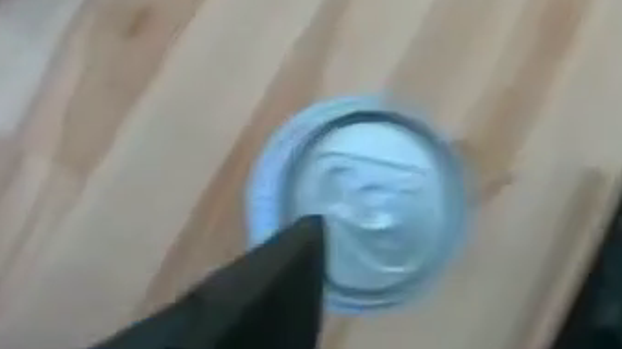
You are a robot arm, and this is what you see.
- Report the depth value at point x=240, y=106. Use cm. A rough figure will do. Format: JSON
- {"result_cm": 28}
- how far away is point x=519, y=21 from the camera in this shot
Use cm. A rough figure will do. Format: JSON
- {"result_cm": 30}
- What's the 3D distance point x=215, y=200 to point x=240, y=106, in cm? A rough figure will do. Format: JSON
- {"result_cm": 4}
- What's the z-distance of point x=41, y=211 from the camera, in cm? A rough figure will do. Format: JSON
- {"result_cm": 27}
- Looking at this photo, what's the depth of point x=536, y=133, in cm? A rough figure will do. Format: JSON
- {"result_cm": 30}
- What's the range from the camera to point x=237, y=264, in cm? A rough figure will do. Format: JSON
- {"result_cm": 9}
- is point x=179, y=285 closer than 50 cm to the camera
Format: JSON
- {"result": true}
